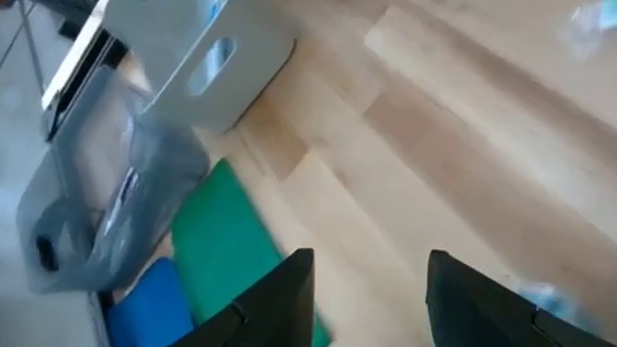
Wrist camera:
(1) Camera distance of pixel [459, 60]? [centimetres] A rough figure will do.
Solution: 28 cm.
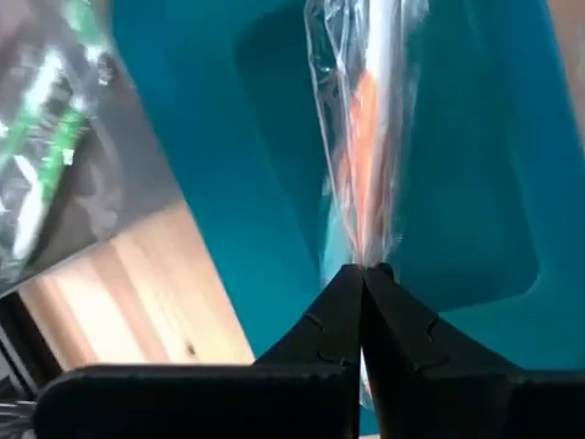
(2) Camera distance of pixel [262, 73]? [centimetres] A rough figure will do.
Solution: 19 cm.
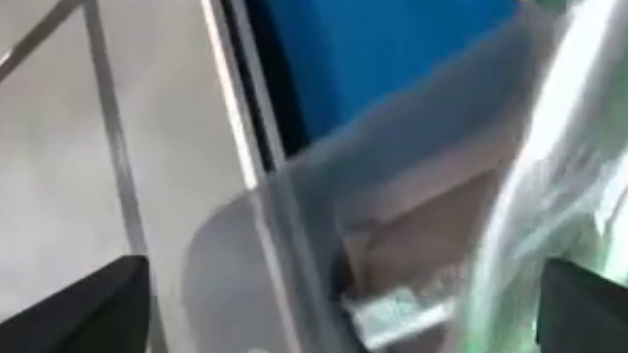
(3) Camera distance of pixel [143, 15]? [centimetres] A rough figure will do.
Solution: 183 cm.
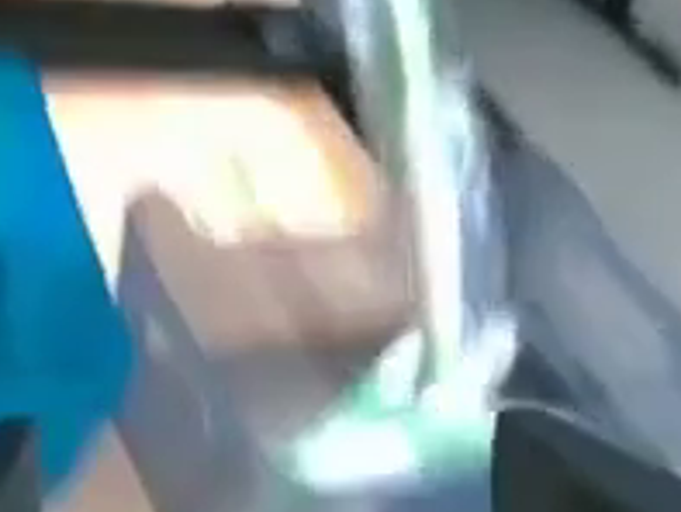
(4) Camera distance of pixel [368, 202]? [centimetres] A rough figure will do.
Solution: 57 cm.
